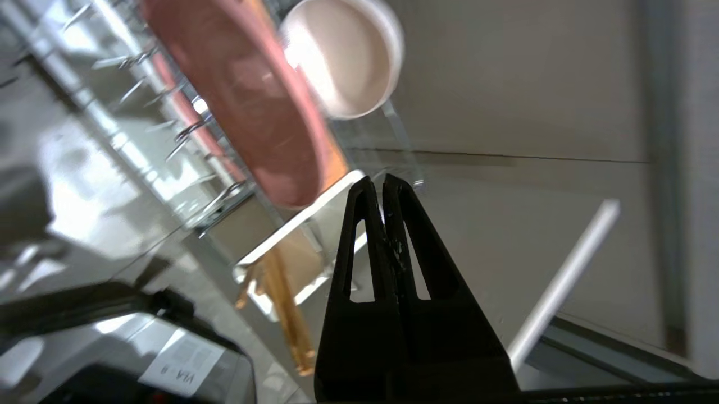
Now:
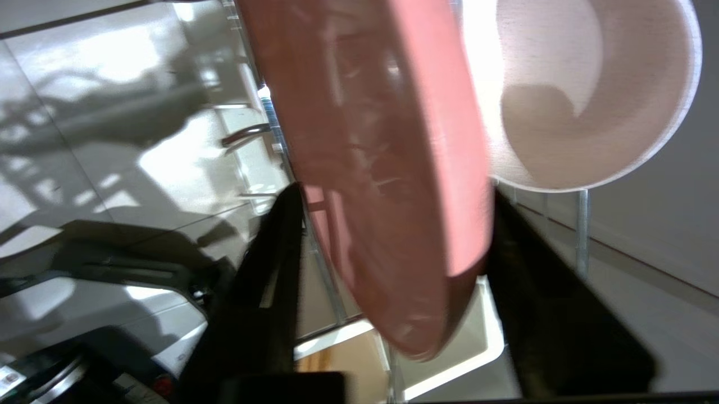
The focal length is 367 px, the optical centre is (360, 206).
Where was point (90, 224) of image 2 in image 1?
[20, 302]
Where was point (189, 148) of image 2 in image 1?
[100, 200]
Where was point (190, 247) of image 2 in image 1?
[132, 290]
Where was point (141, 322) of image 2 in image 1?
[119, 351]
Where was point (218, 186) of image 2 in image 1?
[140, 225]
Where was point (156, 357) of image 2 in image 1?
[142, 377]
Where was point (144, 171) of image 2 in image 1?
[60, 235]
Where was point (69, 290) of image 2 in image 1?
[39, 347]
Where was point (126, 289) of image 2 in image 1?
[94, 327]
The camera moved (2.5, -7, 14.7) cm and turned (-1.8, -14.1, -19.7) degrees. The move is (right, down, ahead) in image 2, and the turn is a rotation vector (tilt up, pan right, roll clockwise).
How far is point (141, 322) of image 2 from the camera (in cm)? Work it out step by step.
Same point in image 1: (119, 351)
Lens distortion: small
With the camera's turn undone = (119, 351) rotated by (1.8, 14.1, 19.7) degrees = (205, 257)
Shift in y = 257 − 322 = -65 px
Pixels from centre = 257 − 206 = 51 px
Depth = (focal length × move down − pixels from centre × move ahead) ÷ shift = (367 × (-7) − 51 × 14.7) ÷ (-65) = (-2569 − 749.7) ÷ (-65) = -3318.7 ÷ (-65) = 51.1 cm
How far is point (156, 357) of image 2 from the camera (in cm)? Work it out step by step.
Same point in image 1: (142, 377)
Lens distortion: small
With the camera's turn undone = (142, 377) rotated by (1.8, 14.1, 19.7) degrees = (215, 286)
Shift in y = 286 − 357 = -71 px
Pixels from centre = 286 − 206 = 80 px
Depth = (focal length × move down − pixels from centre × move ahead) ÷ shift = (367 × (-7) − 80 × 14.7) ÷ (-71) = (-2569 − 1176) ÷ (-71) = -3745 ÷ (-71) = 52.7 cm
